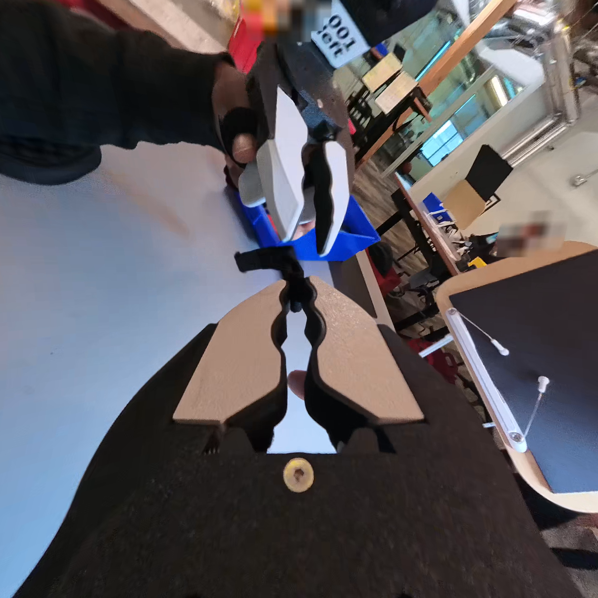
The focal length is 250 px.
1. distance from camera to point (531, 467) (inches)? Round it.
I'd say 12in.
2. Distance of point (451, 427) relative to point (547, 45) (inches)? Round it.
200in
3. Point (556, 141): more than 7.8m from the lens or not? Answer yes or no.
No.
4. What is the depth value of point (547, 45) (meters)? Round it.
2.95m.
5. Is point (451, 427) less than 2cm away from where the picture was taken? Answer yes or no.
No.
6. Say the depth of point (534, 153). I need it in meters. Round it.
That's 3.95m.
